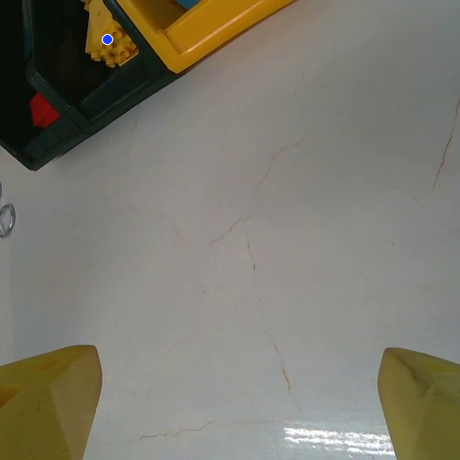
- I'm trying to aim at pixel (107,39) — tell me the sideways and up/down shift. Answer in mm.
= left: 108, up: 74
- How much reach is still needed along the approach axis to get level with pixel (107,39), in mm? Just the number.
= 272
